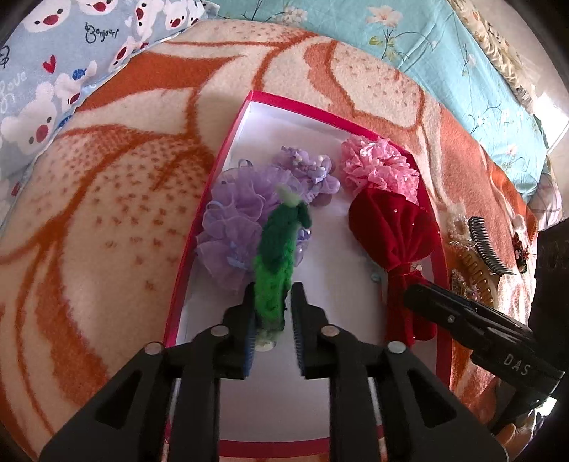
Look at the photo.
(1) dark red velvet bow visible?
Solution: Yes.
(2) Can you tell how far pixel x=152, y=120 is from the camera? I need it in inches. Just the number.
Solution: 7.0
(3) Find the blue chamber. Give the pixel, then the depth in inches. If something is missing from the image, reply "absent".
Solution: absent
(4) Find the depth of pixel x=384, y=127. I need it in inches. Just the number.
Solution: 10.8
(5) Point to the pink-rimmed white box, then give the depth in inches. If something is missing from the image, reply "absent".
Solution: x=292, y=132, 8.2 inches
